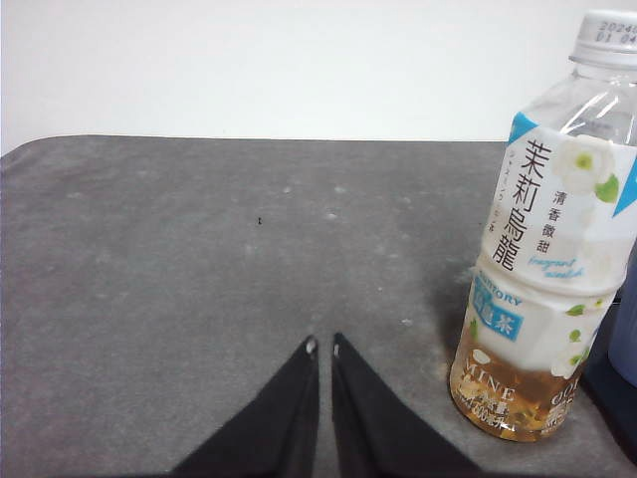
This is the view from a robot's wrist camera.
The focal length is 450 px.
Depth-wise, of the spot at (415, 144) and the spot at (171, 225), the nearer is the spot at (171, 225).
Measured in 3D, the distance from the spot at (237, 397) to the spot at (197, 52) is 53.7 cm.
The distance between the lens and the spot at (197, 52) is 64.8 cm.
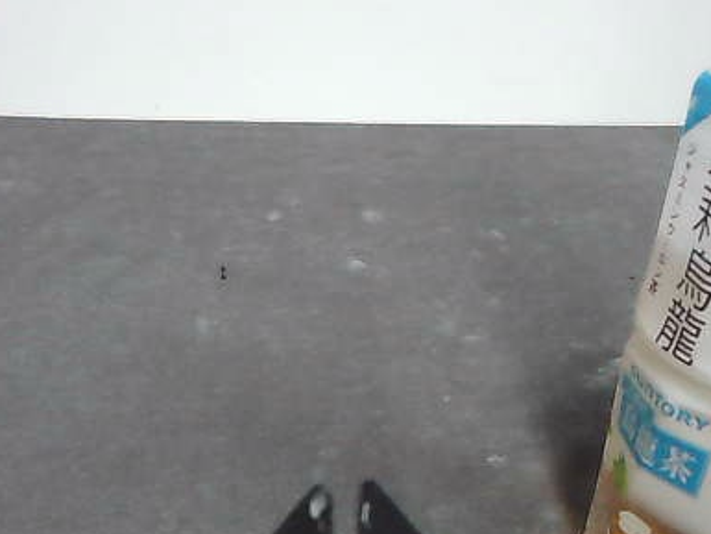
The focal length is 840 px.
Depth-wise, of the spot at (157, 464) and the spot at (189, 156), the nearer is the spot at (157, 464).
Measured in 3D, the distance from the spot at (71, 187) to the spot at (170, 401) is 26.5 cm.
The distance between the lens and the spot at (71, 187) is 57.5 cm.
